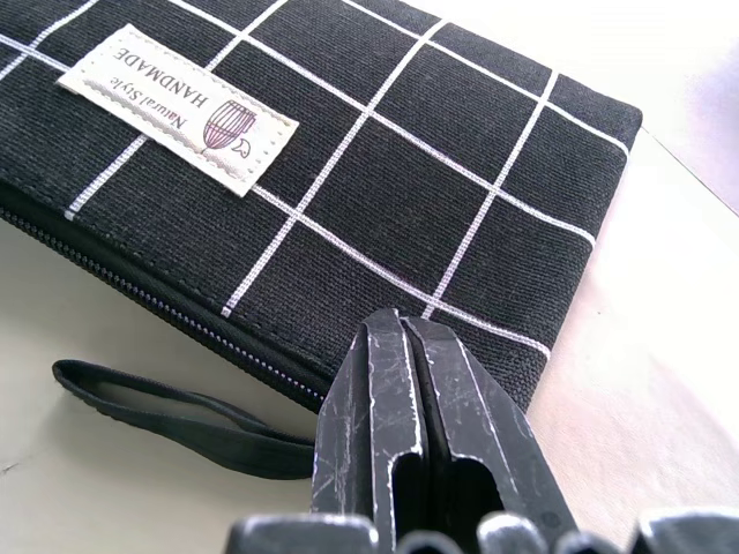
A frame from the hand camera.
The surface at (x=516, y=110) and the strap near (x=163, y=419): distance?
Answer: It's about 5.4 in.
Find the depth of the strap near (x=163, y=419).
Answer: It's about 4.4 in away.
Need depth of the surface at (x=561, y=132) from the camera.
Answer: Approximately 5.7 in.
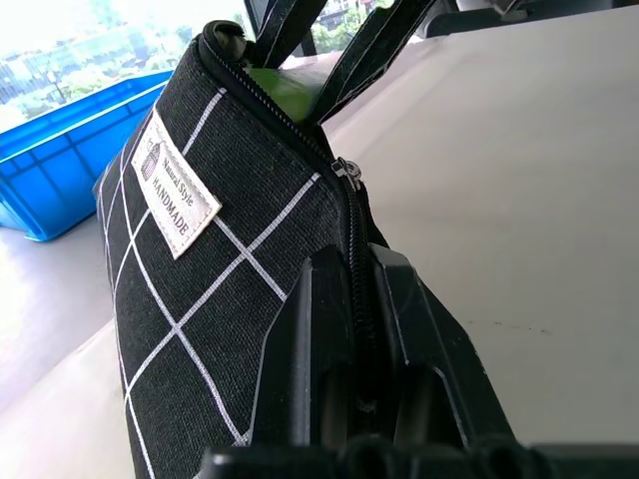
The surface at (x=524, y=316) and the white label near (x=172, y=199): distance?
Answer: It's about 5.8 in.
Find the depth of the white label near (x=172, y=199).
Answer: It's about 5.8 in away.
Need depth of the surface at (x=243, y=268) from the camera.
Answer: Approximately 4.7 in.
